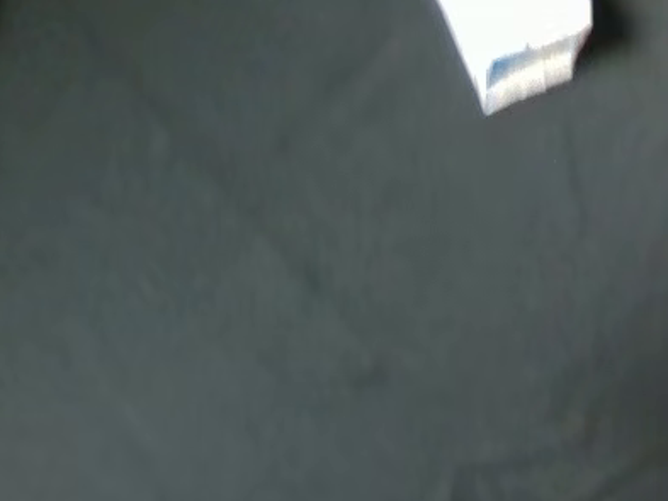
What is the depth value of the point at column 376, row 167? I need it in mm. 452 mm
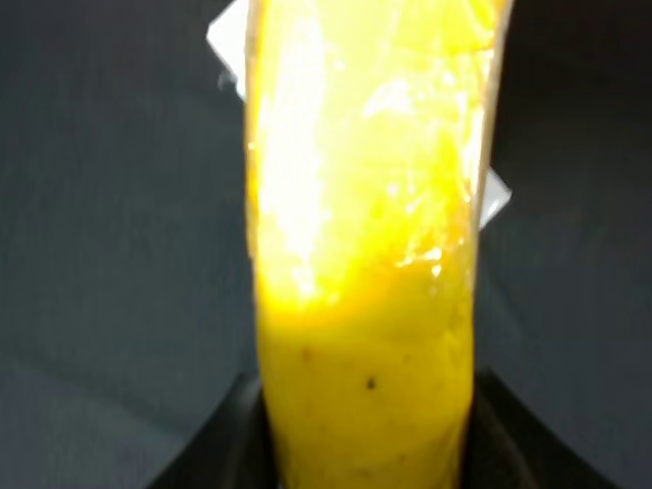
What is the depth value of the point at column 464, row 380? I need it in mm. 93 mm
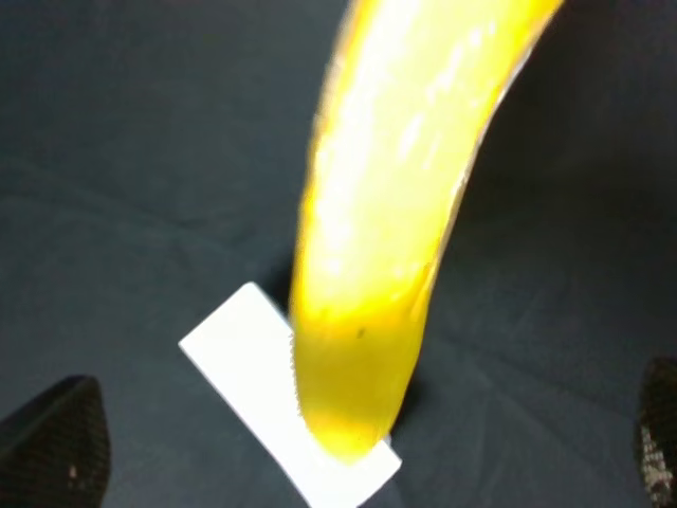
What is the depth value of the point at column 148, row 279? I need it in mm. 349 mm
